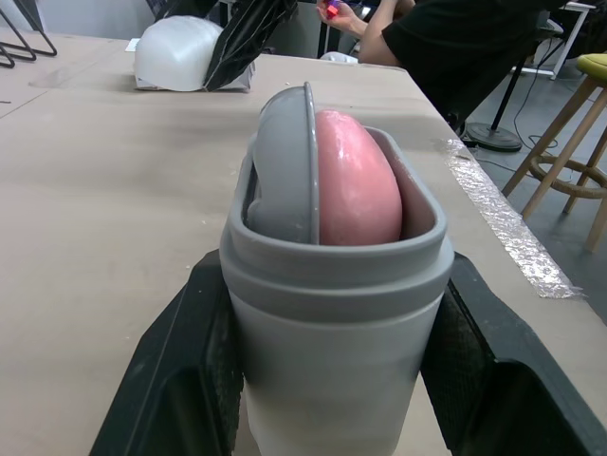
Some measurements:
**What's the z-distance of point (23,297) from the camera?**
It's about 16.0 centimetres away.

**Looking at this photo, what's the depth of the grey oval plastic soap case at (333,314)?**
Close to 5.8 centimetres.

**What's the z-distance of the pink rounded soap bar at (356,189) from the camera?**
I'd say 6.6 centimetres.

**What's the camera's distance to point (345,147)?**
7.0 centimetres.

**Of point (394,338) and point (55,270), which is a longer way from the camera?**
point (55,270)

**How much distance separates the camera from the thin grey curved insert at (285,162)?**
6.6 centimetres from the camera.

